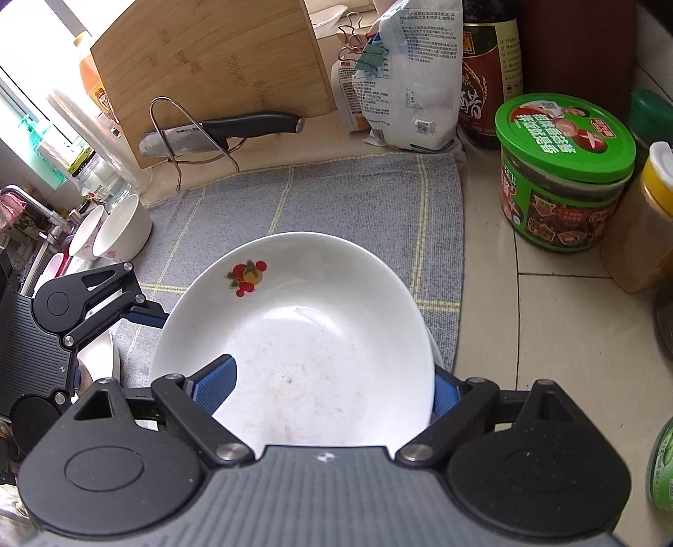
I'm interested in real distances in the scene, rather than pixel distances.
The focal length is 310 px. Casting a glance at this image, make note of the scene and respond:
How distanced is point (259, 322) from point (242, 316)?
1.3 centimetres

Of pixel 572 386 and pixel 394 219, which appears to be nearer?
pixel 572 386

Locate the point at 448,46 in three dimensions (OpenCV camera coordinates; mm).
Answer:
(90, -177, 164)

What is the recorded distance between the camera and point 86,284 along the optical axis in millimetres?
177

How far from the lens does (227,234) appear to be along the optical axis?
1.061 ft

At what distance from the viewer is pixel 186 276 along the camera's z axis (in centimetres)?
32.0

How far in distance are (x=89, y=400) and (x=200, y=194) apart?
1.241 ft

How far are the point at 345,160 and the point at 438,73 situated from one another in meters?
0.137

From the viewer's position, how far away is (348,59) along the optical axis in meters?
0.265

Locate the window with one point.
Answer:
[25, 105]

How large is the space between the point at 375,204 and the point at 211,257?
0.177 meters

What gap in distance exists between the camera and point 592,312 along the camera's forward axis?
151mm

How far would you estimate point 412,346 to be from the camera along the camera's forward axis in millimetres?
124

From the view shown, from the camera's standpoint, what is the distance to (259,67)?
0.260 m

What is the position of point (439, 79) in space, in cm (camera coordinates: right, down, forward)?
(8.9, -16.4, 19.3)

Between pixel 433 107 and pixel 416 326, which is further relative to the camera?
pixel 433 107

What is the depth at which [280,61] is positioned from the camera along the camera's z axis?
250 mm

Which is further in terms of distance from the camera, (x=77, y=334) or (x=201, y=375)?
(x=77, y=334)
